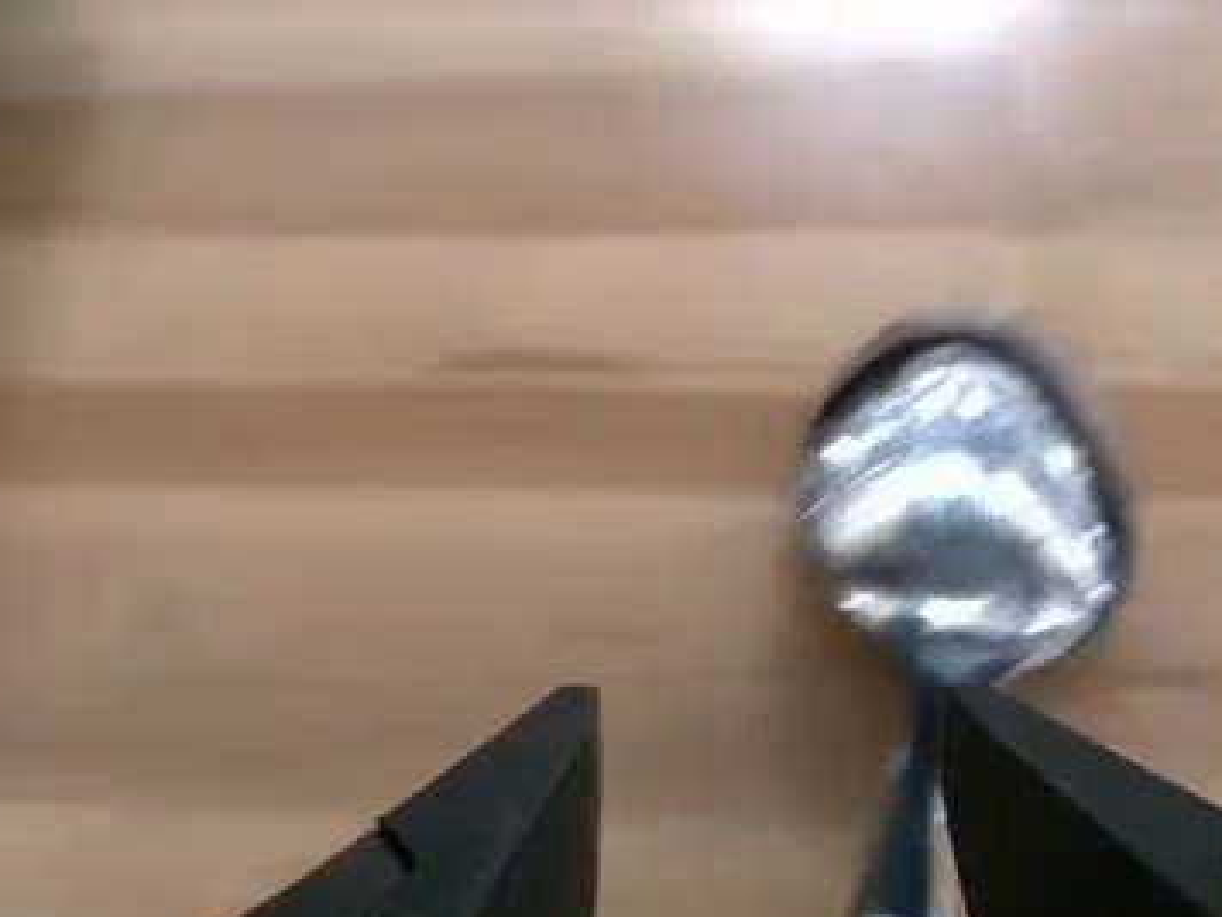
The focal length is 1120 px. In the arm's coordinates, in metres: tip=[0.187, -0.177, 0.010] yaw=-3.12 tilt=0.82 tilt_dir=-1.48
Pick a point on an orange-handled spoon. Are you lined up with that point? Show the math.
Orange-handled spoon: pixel (955, 554)
Going straight down, the gripper lands at: (784, 796)
Offset right in the image ≈ 0.022 m
Offset up in the image ≈ 0.026 m
Image right, in the arm's axes = (cos(yaw), sin(yaw)) = (cos(-3.12), sin(-3.12)) = (-1.000, -0.022)
Image up, in the arm's axes = (-sin(yaw), cos(yaw)) = (0.022, -1.000)
Move = offset right * image right + offset up * image up = 0.022 * (-1.000, -0.022) + 0.026 * (0.022, -1.000) = (-0.021, -0.026) m
New position = tip + move = (0.187, -0.177) + (-0.021, -0.026) = (0.166, -0.203) m
Length of the move = sqrt((-0.021)^2 + (-0.026)^2) = 0.033 m
Lined up (within 0.02 m)? 0.033 >= 0.02, so no
